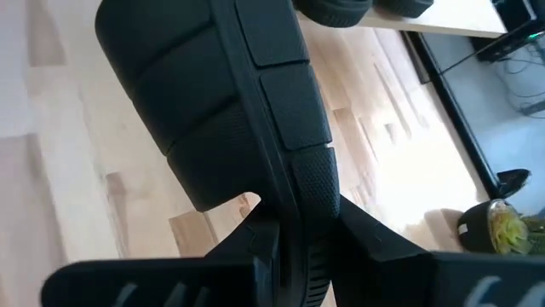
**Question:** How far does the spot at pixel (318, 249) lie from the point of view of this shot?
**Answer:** 8.8 cm, roughly.

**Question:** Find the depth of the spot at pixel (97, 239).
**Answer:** I'd say 25.5 cm.

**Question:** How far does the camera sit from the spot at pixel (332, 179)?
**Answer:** 8.5 cm, roughly.

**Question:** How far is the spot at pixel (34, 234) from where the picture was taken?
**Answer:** The camera is 23.8 cm from the spot at pixel (34, 234).

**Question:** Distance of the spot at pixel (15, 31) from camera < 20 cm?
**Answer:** no

